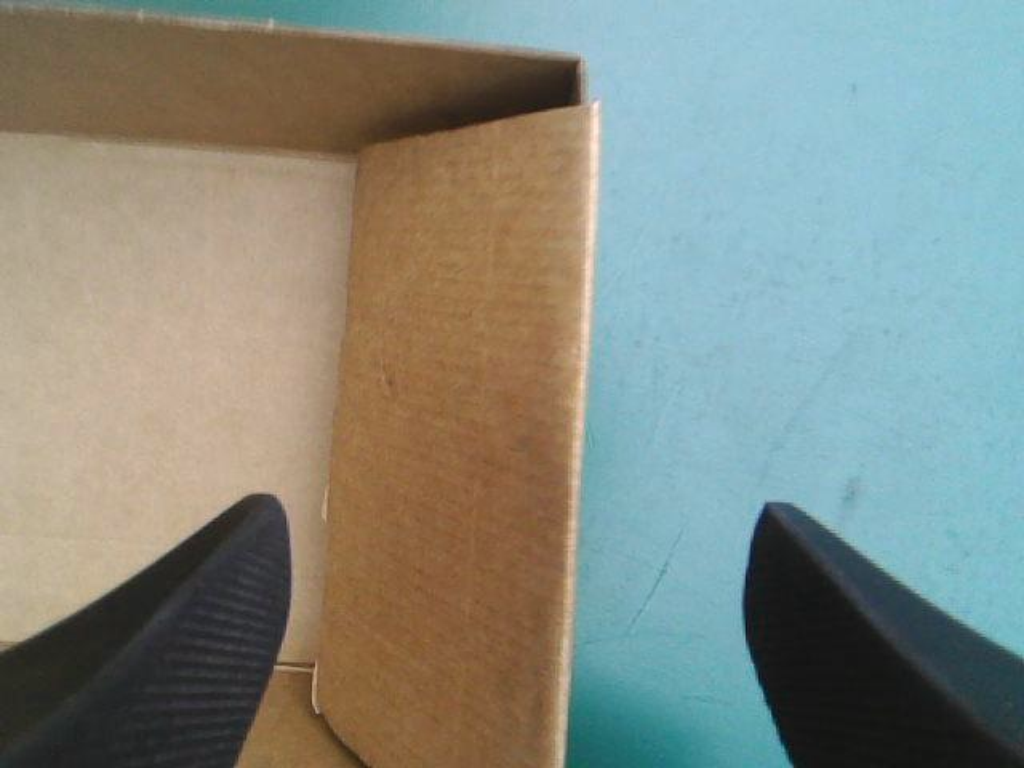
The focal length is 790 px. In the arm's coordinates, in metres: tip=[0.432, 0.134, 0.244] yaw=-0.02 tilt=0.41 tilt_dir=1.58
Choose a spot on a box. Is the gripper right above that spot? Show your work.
Box: at (229, 192)
Where the gripper would land: (517, 502)
Gap right in the image ≈ -0.102 m
Gap up in the image ≈ 0.090 m
Image right, in the arm's axes = (cos(yaw), sin(yaw)) = (cos(-0.02), sin(-0.02)) = (1.000, -0.020)
Image up, in the arm's axes = (-sin(yaw), cos(yaw)) = (0.020, 1.000)
Move = gap right · image right + gap up · image up = -0.102 · (1.000, -0.020) + 0.090 · (0.020, 1.000) = (-0.100, 0.092) m
New position = tip + move = (0.432, 0.134) + (-0.100, 0.092) = (0.332, 0.226) m
Length of the move = √((-0.100)² + 0.092²) = 0.136 m
Lined up (within 0.02 m)? 0.136 ≥ 0.02, so no
